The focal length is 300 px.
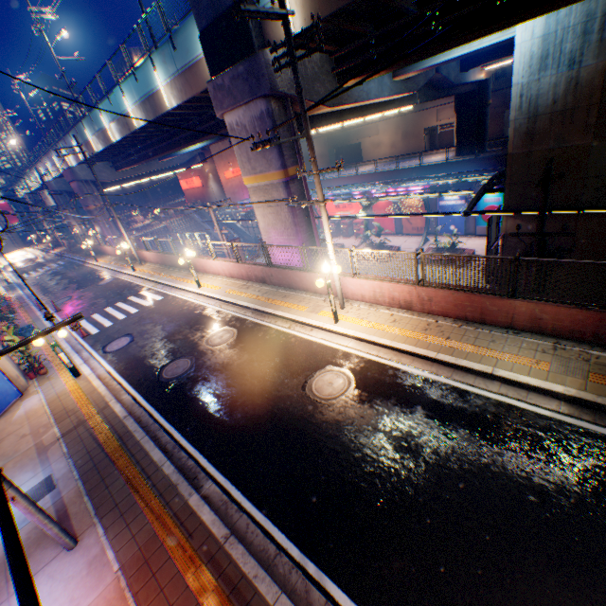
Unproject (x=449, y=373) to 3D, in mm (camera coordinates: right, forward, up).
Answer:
(3908, 8094, -1884)

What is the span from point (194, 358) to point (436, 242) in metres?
23.1

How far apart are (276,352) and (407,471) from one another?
576cm

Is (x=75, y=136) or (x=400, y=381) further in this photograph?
(x=75, y=136)

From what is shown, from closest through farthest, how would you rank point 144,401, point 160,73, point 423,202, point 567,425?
point 567,425, point 144,401, point 160,73, point 423,202

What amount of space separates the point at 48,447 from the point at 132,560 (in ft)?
17.7

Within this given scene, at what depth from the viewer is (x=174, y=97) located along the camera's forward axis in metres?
16.8

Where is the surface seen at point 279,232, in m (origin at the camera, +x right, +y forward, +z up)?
(-1.20, 15.63, 3.64)

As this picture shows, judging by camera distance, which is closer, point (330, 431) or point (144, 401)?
point (330, 431)

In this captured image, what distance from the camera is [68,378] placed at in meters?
12.2

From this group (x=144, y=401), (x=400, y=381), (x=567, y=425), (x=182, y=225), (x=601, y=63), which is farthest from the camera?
(x=182, y=225)

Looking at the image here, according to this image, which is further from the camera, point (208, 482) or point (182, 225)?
point (182, 225)

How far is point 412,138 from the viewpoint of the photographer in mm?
48250

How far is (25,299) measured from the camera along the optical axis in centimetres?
2509

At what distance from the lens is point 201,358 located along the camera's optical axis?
1158 centimetres

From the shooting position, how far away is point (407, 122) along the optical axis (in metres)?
47.6

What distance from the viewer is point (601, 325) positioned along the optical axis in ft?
23.7

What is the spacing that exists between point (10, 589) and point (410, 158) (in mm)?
54425

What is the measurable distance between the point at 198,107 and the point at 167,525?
22232 millimetres

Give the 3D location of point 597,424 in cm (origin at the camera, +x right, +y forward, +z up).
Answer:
(591, 609, -245)

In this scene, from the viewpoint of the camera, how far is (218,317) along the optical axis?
46.9ft

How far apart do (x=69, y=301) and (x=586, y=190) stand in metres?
32.1

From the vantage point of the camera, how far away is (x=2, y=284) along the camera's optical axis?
33.4m
